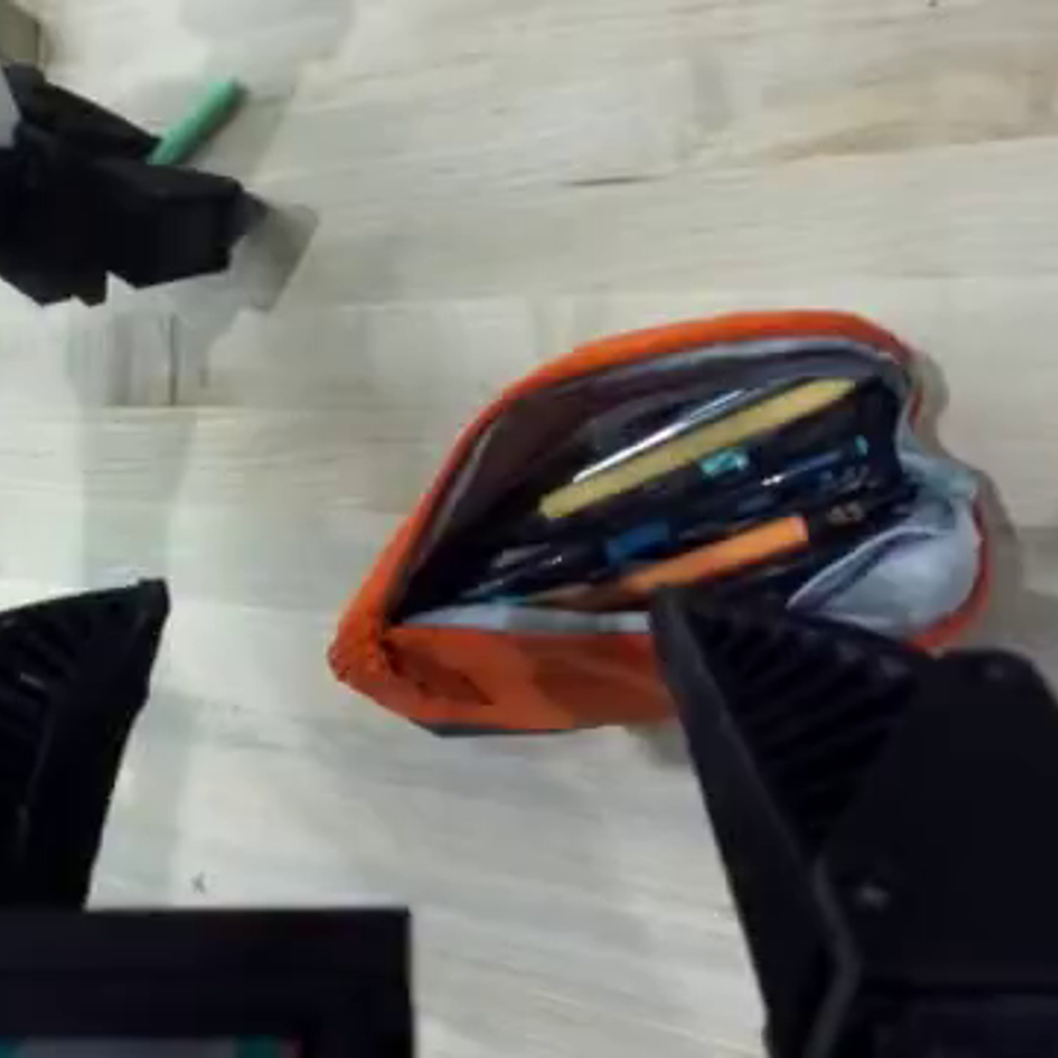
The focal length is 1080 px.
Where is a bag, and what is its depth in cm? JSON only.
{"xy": [700, 456], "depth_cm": 37.1}
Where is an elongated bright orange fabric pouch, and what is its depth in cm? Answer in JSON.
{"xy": [474, 680], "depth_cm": 37.2}
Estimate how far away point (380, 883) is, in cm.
45.6
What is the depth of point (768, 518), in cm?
35.8
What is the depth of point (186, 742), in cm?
50.6
